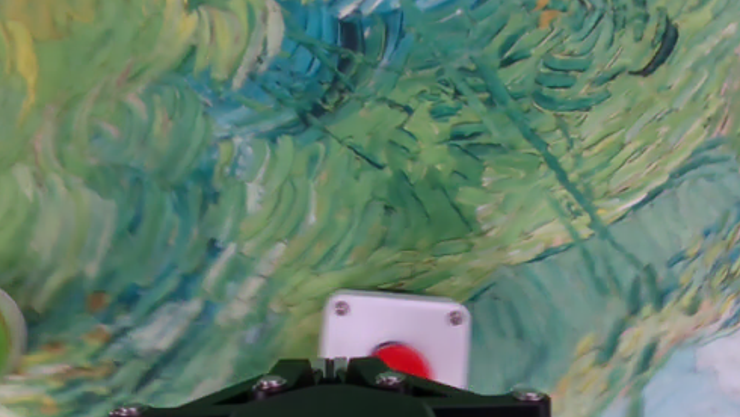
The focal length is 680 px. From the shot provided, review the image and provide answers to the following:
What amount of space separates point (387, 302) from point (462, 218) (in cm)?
9.6

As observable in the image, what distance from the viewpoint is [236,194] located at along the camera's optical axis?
414mm

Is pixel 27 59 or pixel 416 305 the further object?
pixel 27 59

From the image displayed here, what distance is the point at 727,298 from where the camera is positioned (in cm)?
42.1

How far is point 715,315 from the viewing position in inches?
16.57

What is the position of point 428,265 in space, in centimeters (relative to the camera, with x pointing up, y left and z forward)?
(-3.4, -3.5, 41.7)

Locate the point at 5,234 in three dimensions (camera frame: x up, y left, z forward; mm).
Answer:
(-16, 223, 408)

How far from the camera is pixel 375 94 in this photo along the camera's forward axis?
42.0cm

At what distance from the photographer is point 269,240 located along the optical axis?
414 millimetres

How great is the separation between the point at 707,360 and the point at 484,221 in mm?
155

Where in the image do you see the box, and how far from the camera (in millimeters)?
(378, 322), 345 millimeters

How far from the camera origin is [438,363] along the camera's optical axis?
34.6 cm

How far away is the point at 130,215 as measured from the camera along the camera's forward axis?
1.351ft

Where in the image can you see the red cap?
(405, 361)

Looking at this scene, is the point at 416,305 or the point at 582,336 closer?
the point at 416,305

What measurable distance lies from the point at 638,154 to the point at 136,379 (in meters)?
0.33

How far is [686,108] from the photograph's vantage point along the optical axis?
0.43 meters

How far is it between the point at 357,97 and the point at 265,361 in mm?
170
